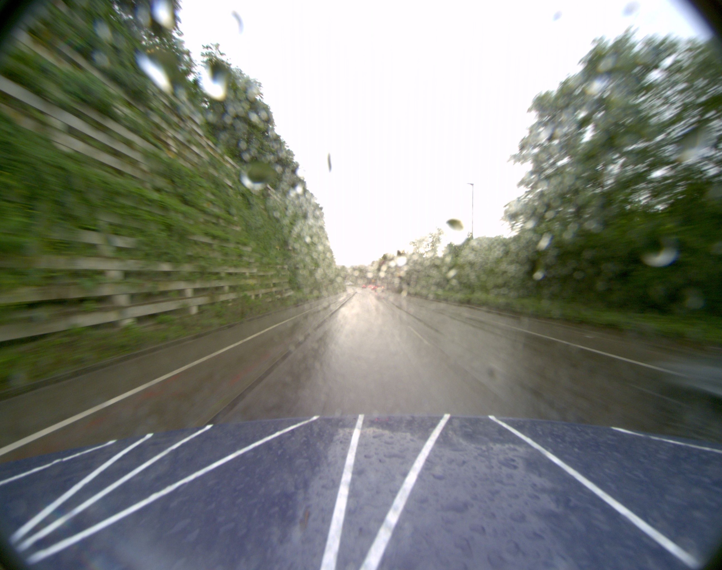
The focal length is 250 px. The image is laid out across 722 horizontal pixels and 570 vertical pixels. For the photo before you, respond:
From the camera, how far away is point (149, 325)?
22.8 feet

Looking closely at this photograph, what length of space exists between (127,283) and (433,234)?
106ft

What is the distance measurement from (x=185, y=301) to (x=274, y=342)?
3.72 m

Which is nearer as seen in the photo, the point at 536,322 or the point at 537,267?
the point at 536,322

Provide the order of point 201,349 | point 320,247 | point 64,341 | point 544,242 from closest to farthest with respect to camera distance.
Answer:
point 64,341
point 201,349
point 544,242
point 320,247

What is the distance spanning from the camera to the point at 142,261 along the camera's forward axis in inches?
276

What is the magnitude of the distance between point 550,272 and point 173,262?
14064 mm

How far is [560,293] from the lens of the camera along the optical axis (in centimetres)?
1063

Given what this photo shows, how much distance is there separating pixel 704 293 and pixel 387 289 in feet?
190

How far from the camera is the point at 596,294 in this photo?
9.71 metres

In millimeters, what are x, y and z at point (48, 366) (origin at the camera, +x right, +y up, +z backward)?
(-5005, -1247, -4044)

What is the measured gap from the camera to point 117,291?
232 inches

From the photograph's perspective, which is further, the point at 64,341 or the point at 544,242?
the point at 544,242

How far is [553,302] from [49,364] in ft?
48.2

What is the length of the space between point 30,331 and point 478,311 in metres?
14.5

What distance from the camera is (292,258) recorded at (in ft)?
73.2

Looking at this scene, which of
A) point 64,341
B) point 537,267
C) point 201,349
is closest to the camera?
point 64,341

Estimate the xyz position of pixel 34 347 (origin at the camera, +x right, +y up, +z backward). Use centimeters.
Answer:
(-590, -107, -457)

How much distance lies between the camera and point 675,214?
701 cm

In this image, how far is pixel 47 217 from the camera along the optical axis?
188 inches

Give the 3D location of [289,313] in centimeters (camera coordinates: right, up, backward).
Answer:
(-399, -139, -1380)

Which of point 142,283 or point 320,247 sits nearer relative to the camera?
point 142,283

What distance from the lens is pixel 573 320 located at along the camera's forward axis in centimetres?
769
